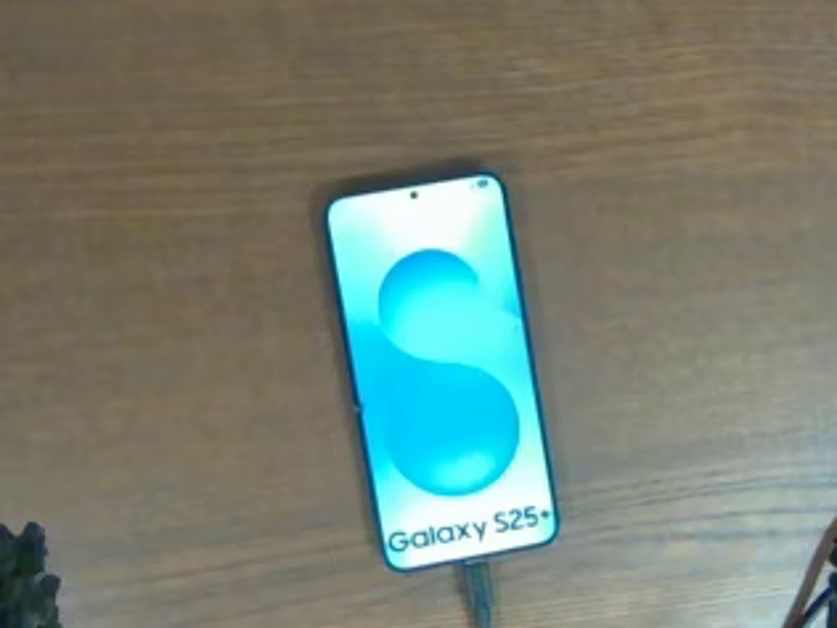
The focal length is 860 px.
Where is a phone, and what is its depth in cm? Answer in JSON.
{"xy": [419, 237], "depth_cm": 35.2}
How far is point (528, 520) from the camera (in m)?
0.361
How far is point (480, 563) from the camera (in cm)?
36.8
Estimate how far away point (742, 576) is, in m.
0.380
